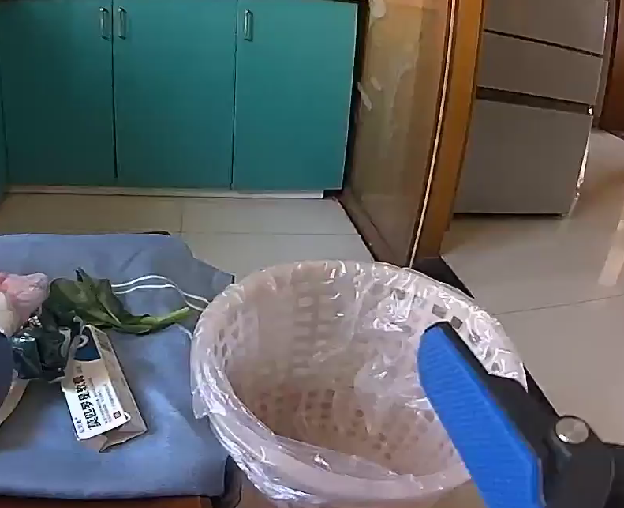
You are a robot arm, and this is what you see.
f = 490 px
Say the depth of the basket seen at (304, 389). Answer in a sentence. It's 52.6 centimetres away.
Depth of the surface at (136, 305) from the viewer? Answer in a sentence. That's 47.1 centimetres.
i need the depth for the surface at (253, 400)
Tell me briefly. About 47.5 centimetres from the camera.
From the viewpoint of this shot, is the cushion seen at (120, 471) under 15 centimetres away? no
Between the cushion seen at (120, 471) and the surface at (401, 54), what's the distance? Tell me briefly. Approximately 131.6 centimetres.
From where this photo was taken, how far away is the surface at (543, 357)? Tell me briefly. 118.5 centimetres or so.
